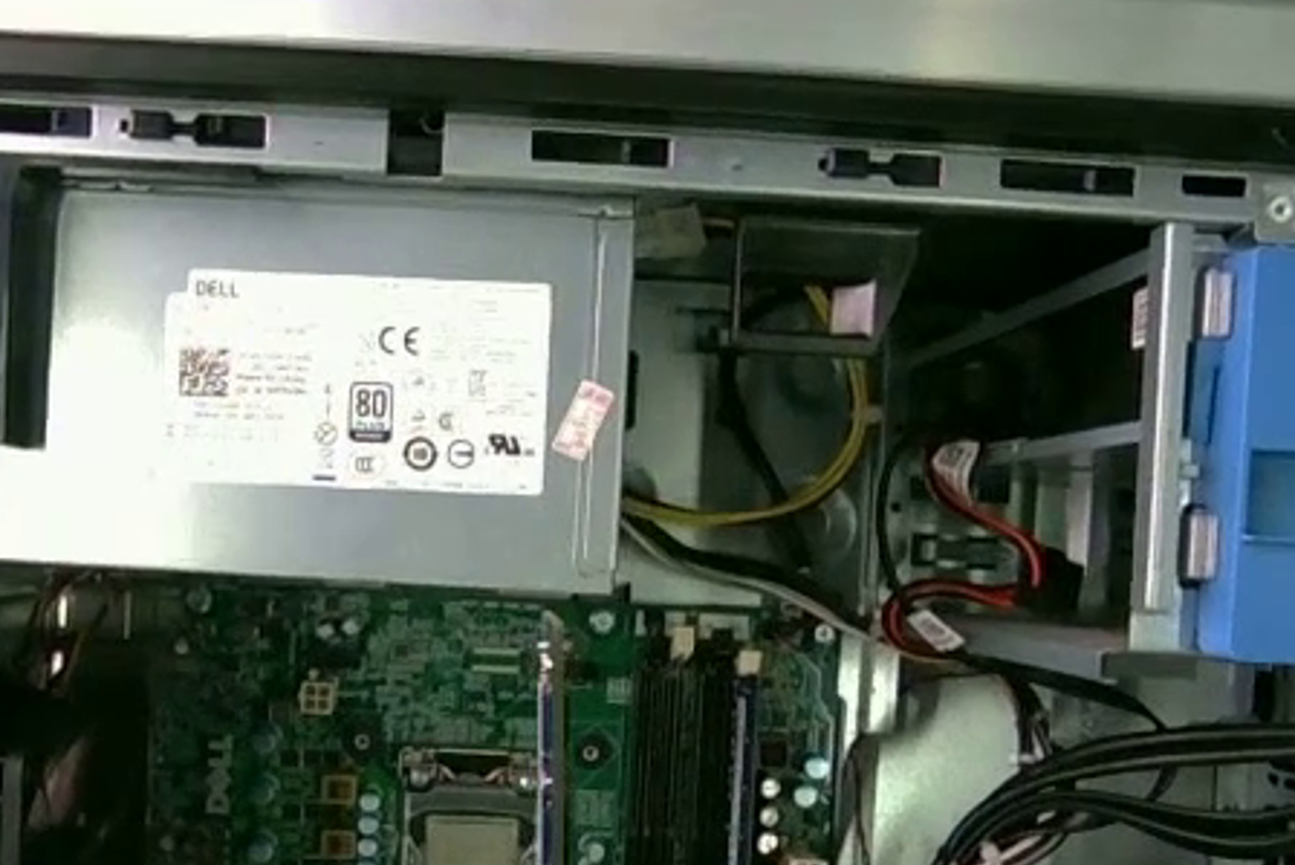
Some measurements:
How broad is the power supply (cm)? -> 7.7 centimeters
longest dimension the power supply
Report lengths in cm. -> 11.4 centimeters
